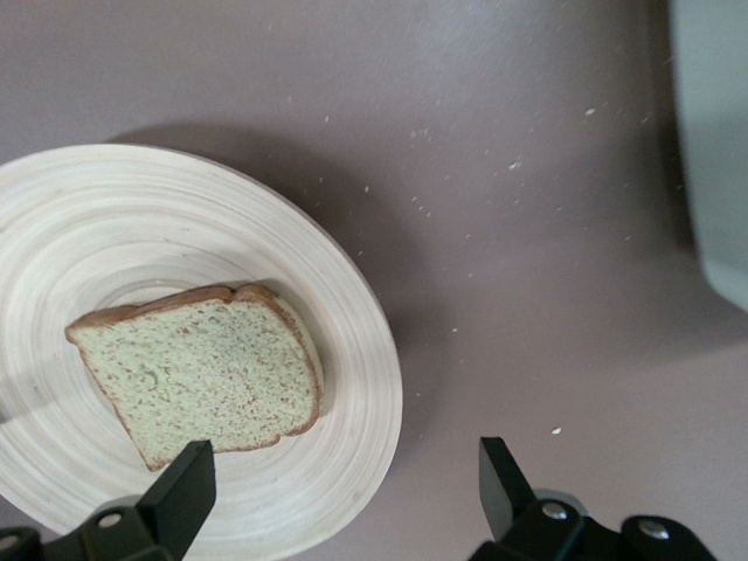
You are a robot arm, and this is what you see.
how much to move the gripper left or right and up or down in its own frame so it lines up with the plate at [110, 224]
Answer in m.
left by 0.141 m; up by 0.081 m
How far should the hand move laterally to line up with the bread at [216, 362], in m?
left by 0.086 m
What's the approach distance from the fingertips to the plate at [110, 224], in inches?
~4.2 in
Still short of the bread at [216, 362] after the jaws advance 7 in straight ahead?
no
